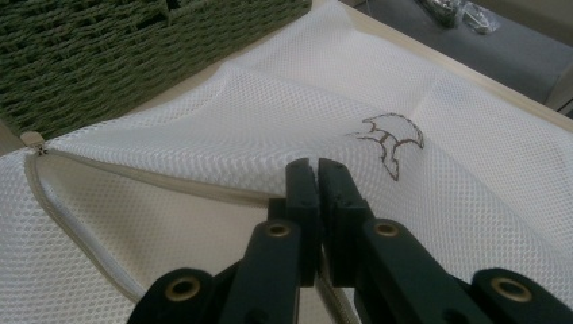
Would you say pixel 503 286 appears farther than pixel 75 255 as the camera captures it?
No

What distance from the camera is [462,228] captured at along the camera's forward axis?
0.744ft

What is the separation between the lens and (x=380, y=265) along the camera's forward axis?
2.38 inches

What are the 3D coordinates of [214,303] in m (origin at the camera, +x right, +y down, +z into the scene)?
(-0.014, 0.027, 0.056)

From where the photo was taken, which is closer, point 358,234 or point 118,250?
point 358,234

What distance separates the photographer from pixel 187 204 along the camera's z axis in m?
0.224

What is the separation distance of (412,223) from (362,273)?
174 millimetres

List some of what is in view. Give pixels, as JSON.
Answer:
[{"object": "small outlined emblem", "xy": [392, 138]}]

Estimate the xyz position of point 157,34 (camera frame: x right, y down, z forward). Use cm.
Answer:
(-11.5, -11.4, 26.2)

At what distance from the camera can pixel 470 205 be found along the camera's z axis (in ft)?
0.748

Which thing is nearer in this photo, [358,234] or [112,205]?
[358,234]

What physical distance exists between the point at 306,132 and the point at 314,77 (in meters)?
0.098

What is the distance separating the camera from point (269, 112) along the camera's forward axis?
0.279 metres

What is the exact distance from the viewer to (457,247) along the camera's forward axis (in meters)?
0.223

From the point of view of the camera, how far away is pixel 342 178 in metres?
0.096

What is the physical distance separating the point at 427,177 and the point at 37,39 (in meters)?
0.297

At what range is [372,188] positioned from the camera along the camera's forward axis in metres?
0.189

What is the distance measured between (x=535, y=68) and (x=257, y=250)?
7.488ft
